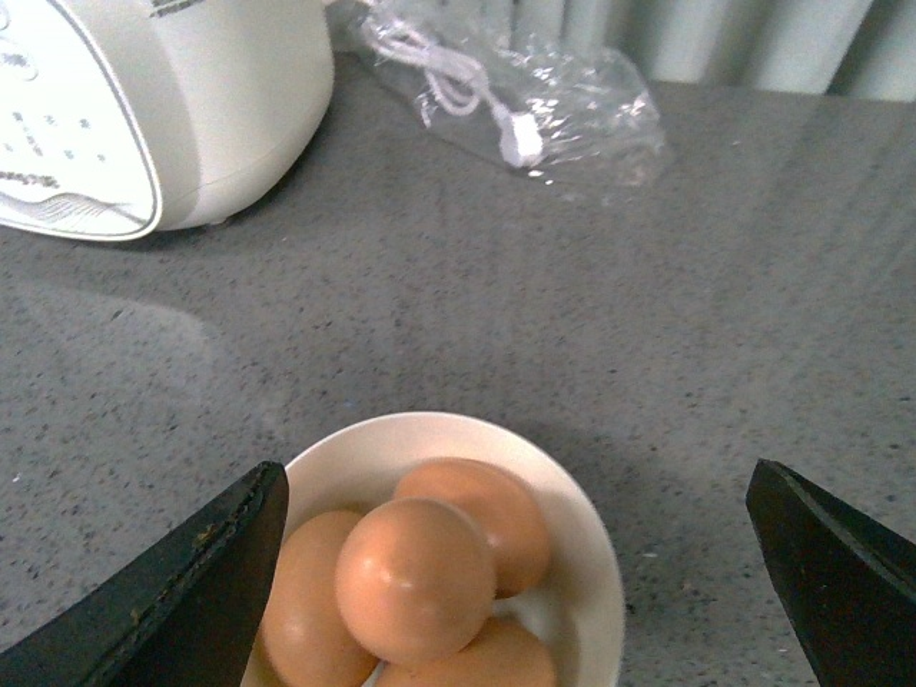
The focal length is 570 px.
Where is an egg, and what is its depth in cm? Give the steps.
Pixel: (415, 564)
Edge pixels: (337, 581), (494, 581)
Size in the image = 494 − 337 = 157 px
True size ≈ 4.0 cm
Depth = focal length × true size ÷ size in the image = 570 × 4.0 ÷ 157 = 14.5 cm
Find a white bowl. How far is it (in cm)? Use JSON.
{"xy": [354, 468], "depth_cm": 19.8}
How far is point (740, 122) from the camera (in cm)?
42.8
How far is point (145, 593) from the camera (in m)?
0.07
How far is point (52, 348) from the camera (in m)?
0.28
